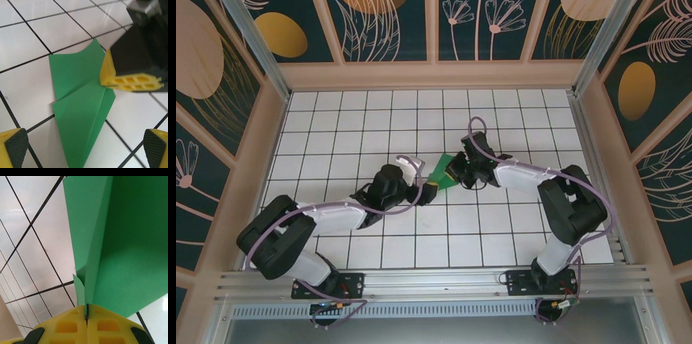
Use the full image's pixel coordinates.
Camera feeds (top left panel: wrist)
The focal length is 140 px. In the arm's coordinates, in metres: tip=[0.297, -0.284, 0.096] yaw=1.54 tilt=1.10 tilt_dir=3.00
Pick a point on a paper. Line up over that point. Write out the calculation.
Paper: at (81, 115)
Going straight down, the gripper lands at: (69, 155)
Error right in the picture ≈ 0.012 m
Error up in the picture ≈ 0.047 m
Picture right, in the arm's axes = (cos(yaw), sin(yaw)) = (cos(1.54), sin(1.54)) = (0.031, 1.000)
Picture up, in the arm's axes = (-sin(yaw), cos(yaw)) = (-1.000, 0.031)
Move = error right × picture right + error up × picture up = 0.012 × (0.031, 1.000) + 0.047 × (-1.000, 0.031) = (-0.047, 0.013) m
Target = tip + move = (0.297, -0.284) + (-0.047, 0.013) = (0.250, -0.271) m
Length of the move = √((-0.047)² + 0.013²) = 0.049 m
Lined up already (within 0.02 m)? 0.049 ≥ 0.02, so no
